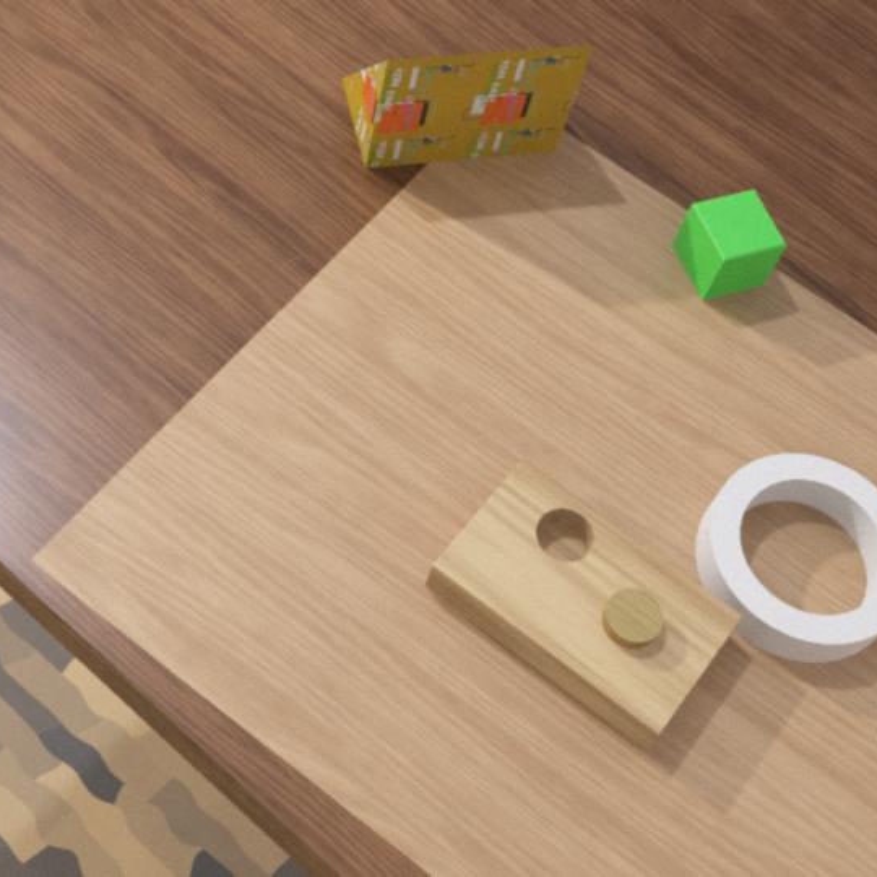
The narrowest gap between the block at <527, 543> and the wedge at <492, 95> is 0.209 meters.
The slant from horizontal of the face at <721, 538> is 0°.
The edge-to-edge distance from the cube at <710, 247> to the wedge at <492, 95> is 0.090 meters.
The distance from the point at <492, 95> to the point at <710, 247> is 0.146 meters.
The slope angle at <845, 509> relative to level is 90°.
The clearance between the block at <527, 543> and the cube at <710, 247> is 0.165 meters.
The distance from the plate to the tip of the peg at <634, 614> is 0.009 meters.
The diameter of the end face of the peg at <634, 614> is 0.028 meters.
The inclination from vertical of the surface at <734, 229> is 90°.
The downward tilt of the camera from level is 59°.
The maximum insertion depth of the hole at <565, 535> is 0.016 meters.
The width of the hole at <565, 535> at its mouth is 0.029 meters.
